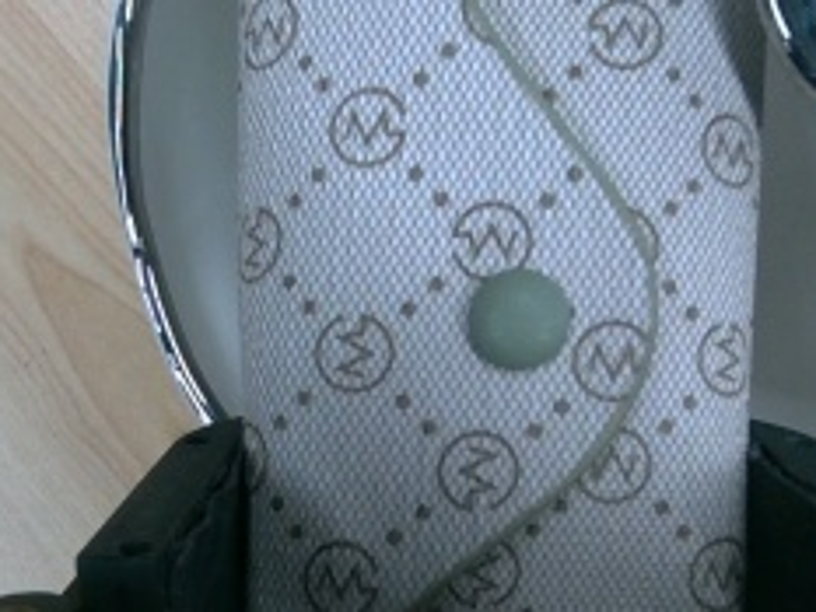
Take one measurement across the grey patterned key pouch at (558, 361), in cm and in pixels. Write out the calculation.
Real span ≈ 5.4 cm
Edges: (246, 361), (747, 361)
Span in the image = 747 − 246 = 501 px
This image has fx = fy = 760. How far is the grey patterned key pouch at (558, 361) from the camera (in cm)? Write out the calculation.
Depth = focal length × real span ÷ span in the image = 760 × 5.4 ÷ 501 = 8.2 cm
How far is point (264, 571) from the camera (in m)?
0.086
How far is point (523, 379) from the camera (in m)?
0.081
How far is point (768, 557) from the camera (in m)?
0.082
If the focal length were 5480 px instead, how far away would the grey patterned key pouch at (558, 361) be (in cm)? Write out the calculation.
Depth = focal length × real span ÷ span in the image = 5480 × 5.4 ÷ 501 = 59.1 cm
